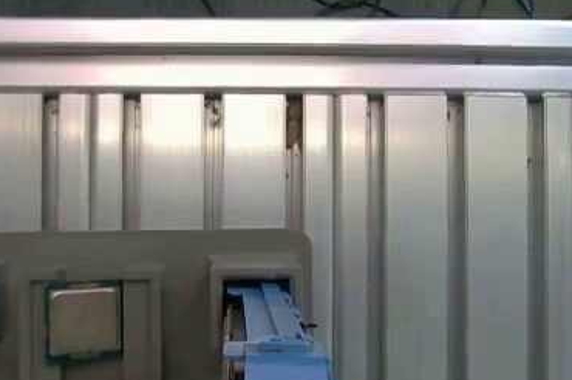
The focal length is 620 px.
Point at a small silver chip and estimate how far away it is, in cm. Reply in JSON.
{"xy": [82, 312], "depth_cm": 28.1}
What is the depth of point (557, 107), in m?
0.30
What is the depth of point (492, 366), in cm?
30.1
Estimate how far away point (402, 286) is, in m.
0.30
